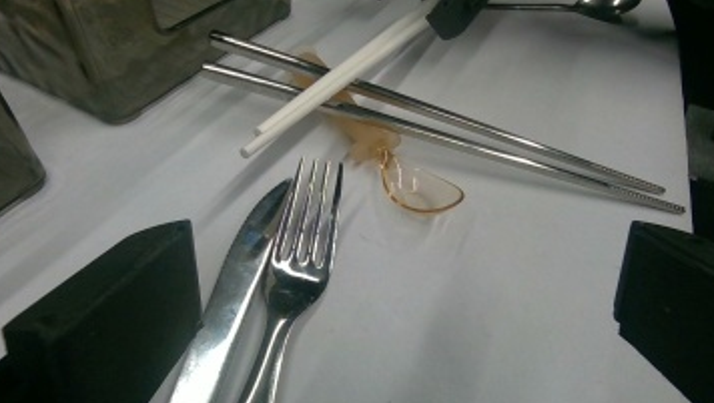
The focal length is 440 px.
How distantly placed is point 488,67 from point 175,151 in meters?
0.194

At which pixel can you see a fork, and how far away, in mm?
(299,257), 165 mm

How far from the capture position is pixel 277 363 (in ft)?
0.455

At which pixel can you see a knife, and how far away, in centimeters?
(231, 295), 15.1 centimeters

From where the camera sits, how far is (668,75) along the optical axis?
0.979 ft

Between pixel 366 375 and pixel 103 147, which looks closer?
pixel 366 375

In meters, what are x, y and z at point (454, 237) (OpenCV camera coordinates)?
(0.041, 0.015, 0.181)

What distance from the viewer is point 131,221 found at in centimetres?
17.0

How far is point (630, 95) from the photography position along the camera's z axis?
10.77 inches

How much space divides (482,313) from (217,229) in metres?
0.106

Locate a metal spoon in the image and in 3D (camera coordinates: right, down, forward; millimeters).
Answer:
(604, 1), at (200, -162, 345)

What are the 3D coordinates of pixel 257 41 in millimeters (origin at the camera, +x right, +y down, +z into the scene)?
(-60, -98, 266)

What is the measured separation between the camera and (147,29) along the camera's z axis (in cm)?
19.3

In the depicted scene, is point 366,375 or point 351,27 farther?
point 351,27

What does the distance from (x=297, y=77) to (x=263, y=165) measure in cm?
6.5

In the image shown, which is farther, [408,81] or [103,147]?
[408,81]

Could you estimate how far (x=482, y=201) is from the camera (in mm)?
197

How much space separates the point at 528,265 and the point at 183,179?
5.87 inches

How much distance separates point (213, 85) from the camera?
0.764 feet

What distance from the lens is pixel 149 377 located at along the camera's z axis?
0.071 m
